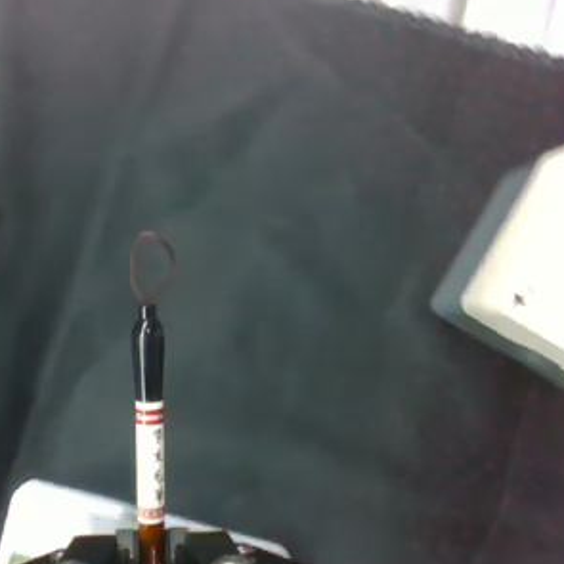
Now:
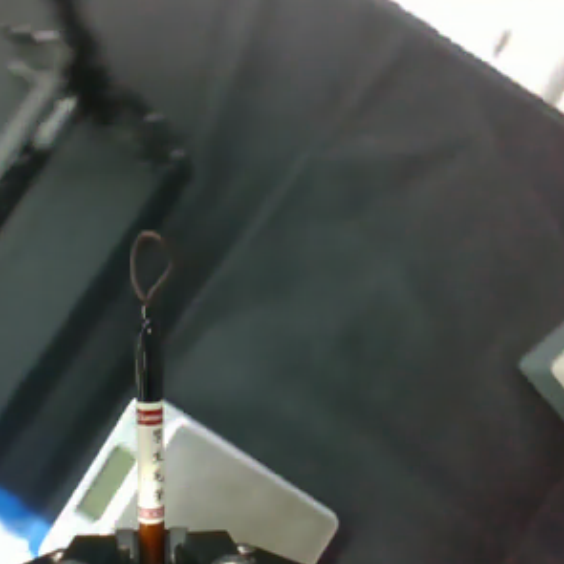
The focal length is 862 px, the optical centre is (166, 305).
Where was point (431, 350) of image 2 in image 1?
[330, 323]
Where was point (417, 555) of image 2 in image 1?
[383, 559]
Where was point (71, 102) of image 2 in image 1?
out of view
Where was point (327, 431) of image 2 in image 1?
[245, 451]
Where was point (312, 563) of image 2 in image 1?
out of view
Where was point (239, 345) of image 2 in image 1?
[115, 388]
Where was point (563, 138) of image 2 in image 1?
[395, 33]
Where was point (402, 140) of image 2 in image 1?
[220, 98]
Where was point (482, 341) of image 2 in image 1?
[383, 293]
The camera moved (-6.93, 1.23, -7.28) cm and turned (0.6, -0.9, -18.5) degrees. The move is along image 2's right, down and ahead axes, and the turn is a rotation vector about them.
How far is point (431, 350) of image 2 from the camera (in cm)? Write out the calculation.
Match in image 1: (330, 323)
Lens distortion: small
Without the rotation = (330, 323) rotated by (-0.6, 0.9, 18.5) degrees = (328, 385)
Disparity in x = 328 - 431 = -103 px
Pixels from centre = 328 - 166 = 162 px
Depth = (focal length × move right - pixels from centre × move ahead) / disparity = (862 × (-6.93) - 162 × (-7.28)) / (-103) = (-5973.66 - (-1179.36)) / (-103) = -4794.3 / (-103) = 46.5 cm
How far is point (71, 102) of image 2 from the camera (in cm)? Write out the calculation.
Match in image 1: out of view, so can't triangulate
Depth by eye ≈ 39.3 cm
